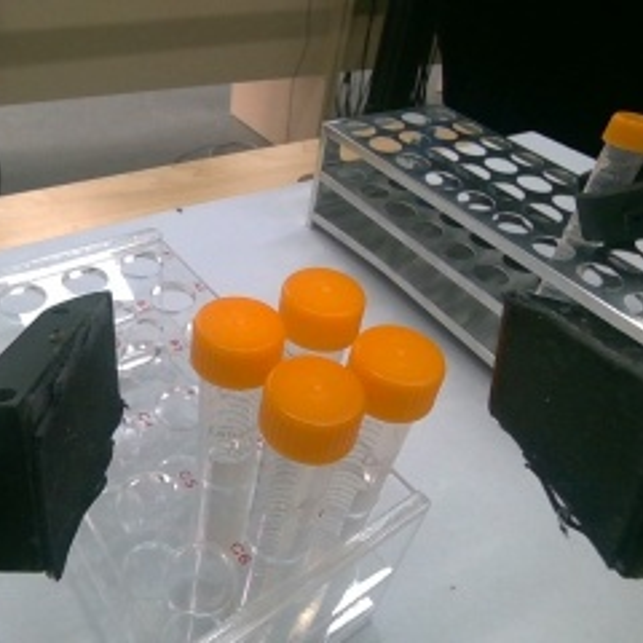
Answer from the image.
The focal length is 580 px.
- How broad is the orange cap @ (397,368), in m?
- about 0.018 meters
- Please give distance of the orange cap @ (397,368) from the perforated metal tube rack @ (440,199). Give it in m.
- about 0.197 meters
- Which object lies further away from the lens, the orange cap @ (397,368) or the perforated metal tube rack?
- the perforated metal tube rack
